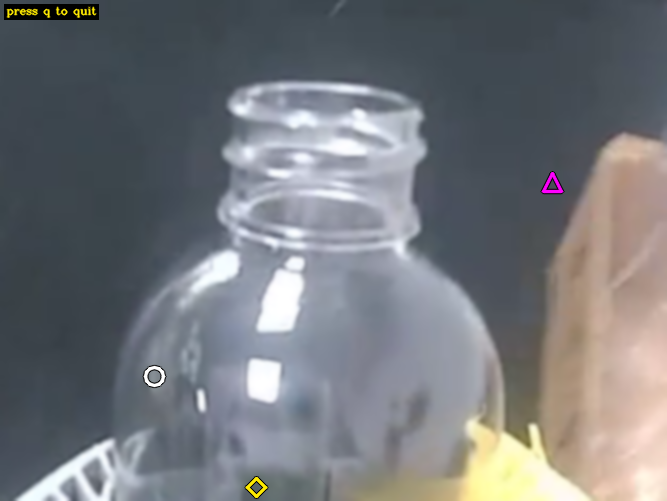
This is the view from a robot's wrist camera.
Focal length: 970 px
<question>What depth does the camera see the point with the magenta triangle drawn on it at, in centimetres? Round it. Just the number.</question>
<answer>36</answer>
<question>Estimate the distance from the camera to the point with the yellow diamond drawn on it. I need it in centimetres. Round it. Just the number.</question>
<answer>10</answer>
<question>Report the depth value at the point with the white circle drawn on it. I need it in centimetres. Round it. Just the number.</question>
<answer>10</answer>
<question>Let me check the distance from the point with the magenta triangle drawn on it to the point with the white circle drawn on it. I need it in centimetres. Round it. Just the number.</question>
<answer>28</answer>
